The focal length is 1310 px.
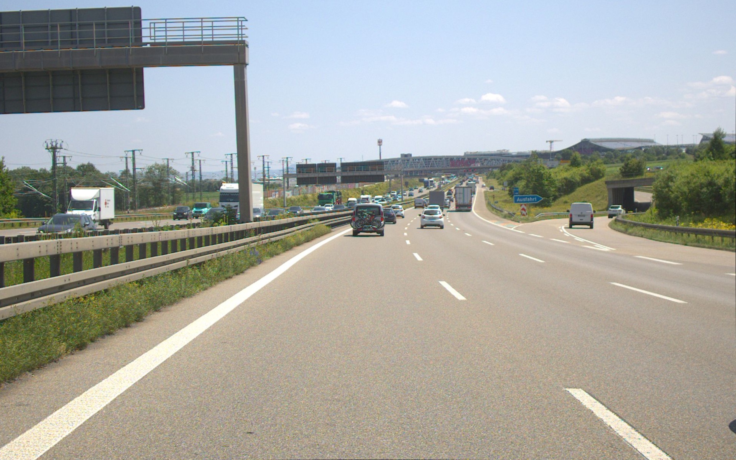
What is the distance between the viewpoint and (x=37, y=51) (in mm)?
54142

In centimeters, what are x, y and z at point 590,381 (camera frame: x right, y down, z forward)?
(208, 143, 1211)

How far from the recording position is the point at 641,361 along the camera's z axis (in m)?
13.8

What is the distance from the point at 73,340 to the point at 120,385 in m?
2.03

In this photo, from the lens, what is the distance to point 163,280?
2163 centimetres

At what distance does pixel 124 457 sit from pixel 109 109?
1916 inches

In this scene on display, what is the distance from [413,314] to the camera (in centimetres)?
1973

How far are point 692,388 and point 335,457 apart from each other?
4.56 metres

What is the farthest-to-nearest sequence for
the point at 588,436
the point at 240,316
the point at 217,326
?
the point at 240,316, the point at 217,326, the point at 588,436

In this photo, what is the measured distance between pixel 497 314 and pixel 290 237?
29.3 m

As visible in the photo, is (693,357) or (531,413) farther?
(693,357)

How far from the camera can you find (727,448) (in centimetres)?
871

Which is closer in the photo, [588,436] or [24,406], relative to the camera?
[588,436]

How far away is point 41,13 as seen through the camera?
55.3 metres

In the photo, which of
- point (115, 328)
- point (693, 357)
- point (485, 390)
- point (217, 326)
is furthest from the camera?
point (217, 326)

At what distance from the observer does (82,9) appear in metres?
55.2

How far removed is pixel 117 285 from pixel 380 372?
6.44 metres

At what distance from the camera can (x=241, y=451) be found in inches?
333

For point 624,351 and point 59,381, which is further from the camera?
point 624,351

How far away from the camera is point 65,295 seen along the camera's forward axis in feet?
50.1

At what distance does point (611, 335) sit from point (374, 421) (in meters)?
7.67

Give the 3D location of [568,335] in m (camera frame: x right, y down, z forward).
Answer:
(2.58, 1.39, 16.71)

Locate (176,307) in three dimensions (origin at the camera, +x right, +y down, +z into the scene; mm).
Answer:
(-2913, 1258, 20182)
